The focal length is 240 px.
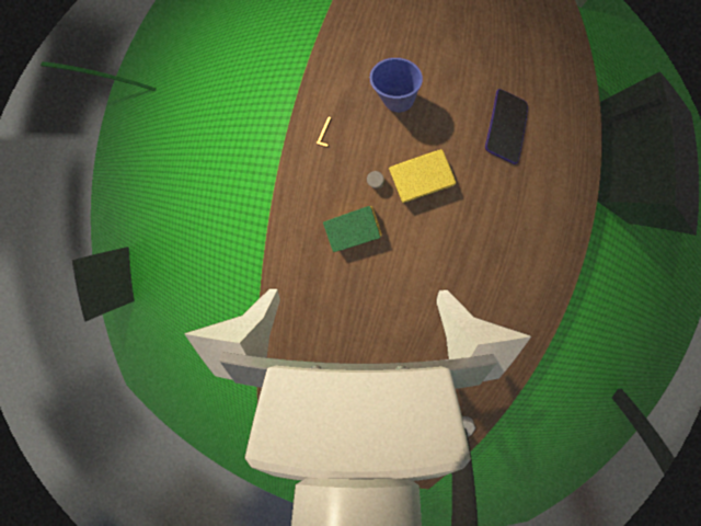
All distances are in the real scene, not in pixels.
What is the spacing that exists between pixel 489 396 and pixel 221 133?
73.72 inches

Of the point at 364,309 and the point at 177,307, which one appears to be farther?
the point at 177,307

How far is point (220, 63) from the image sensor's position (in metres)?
1.136

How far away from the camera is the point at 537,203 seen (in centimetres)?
33.5

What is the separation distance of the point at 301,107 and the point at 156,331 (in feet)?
9.138

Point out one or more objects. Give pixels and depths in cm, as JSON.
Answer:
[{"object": "cup", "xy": [397, 82], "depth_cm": 33.2}, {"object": "cylinder", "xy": [376, 180], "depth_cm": 37.5}, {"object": "sponge", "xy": [353, 228], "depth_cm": 39.5}, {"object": "hex key", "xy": [322, 134], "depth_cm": 39.7}, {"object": "phone", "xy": [507, 126], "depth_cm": 31.1}]

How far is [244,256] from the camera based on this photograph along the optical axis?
138.7cm

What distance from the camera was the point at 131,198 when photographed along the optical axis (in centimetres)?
162.8

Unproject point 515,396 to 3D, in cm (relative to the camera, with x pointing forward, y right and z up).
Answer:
(41.8, 40.9, -33.0)

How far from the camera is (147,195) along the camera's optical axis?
5.073 ft

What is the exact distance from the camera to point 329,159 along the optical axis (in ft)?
1.344

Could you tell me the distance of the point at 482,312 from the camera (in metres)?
0.403

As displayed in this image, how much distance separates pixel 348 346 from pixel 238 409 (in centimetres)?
212.6

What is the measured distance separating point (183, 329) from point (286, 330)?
6.282ft

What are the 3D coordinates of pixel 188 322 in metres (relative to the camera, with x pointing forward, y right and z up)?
(1.690, -1.421, -0.525)

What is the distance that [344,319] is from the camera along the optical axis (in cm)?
47.1

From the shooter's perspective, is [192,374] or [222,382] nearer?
[222,382]
